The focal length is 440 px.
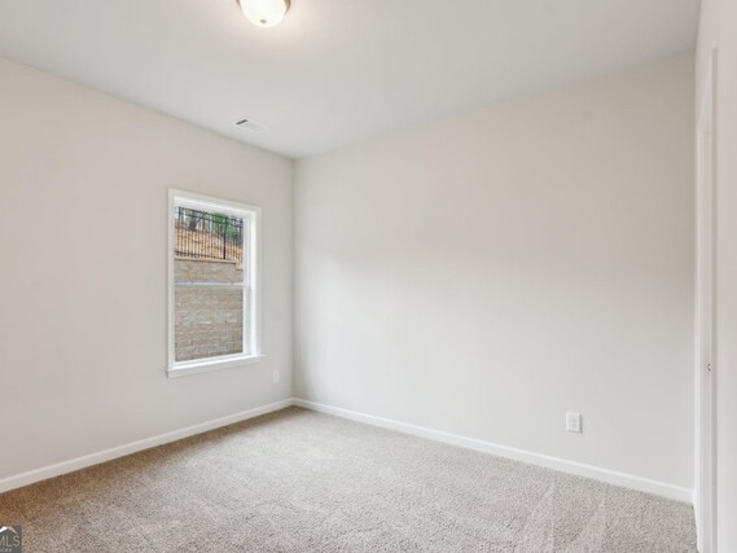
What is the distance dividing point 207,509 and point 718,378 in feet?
8.15

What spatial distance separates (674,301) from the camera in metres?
2.68

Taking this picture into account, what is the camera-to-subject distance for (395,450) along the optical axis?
11.1 ft

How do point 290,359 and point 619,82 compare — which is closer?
point 619,82

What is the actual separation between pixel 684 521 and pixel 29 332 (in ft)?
13.0

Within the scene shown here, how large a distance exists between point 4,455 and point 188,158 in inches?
95.9

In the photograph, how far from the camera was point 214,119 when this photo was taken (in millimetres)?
3587

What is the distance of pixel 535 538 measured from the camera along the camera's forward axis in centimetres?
224

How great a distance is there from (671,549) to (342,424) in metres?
2.51

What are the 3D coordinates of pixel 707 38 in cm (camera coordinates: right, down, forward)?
(142, -100, 190)

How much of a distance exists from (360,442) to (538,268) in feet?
6.32

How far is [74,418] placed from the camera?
293 cm

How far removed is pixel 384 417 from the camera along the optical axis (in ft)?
12.9

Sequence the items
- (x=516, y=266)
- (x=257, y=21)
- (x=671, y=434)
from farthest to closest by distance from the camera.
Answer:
(x=516, y=266)
(x=671, y=434)
(x=257, y=21)

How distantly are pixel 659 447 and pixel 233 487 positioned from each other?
262 cm

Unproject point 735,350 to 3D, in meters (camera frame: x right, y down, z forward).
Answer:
(0.99, 0.20, 1.23)

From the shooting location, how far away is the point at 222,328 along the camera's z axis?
4041 millimetres

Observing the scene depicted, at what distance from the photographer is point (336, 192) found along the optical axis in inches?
170

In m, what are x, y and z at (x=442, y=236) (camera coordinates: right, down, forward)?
(0.60, -0.33, 3.61)

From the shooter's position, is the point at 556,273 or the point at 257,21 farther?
the point at 556,273

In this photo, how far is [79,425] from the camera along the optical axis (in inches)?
117

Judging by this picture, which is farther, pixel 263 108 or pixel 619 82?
pixel 263 108

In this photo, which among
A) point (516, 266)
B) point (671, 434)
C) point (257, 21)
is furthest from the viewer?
point (516, 266)
